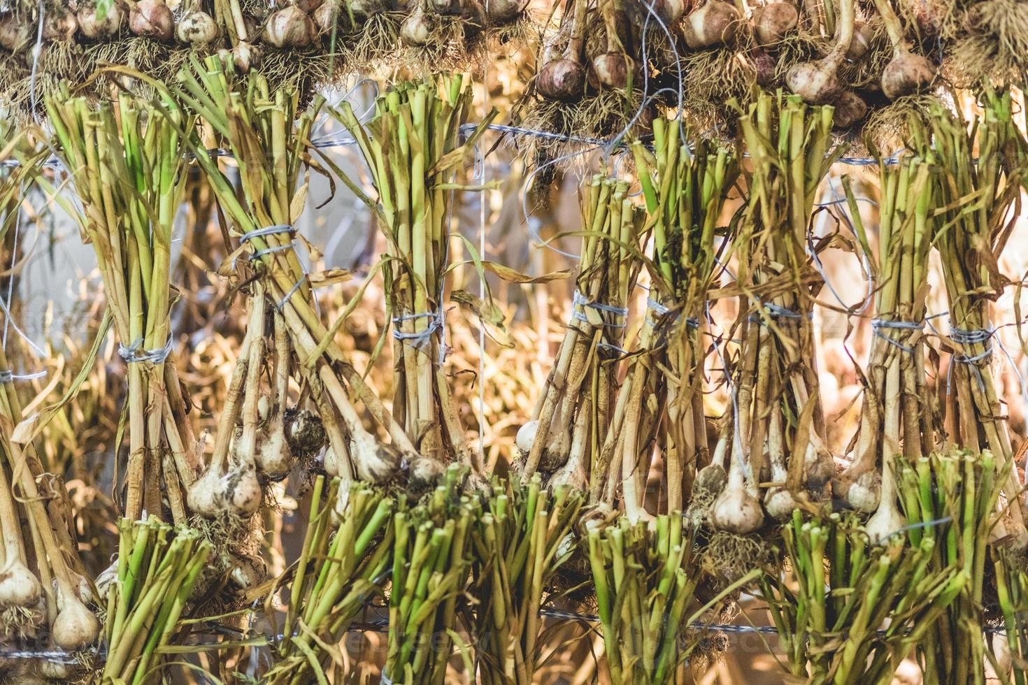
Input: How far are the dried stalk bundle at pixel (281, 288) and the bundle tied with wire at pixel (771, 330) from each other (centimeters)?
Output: 43.6 cm
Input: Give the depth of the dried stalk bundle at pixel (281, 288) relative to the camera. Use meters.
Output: 1.217 m
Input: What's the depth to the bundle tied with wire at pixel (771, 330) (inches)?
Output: 47.4 in
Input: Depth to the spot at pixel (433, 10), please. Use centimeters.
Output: 128.8 cm
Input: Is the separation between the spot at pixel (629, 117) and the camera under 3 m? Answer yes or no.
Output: yes
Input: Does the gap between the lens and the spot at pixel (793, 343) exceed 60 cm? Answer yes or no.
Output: yes
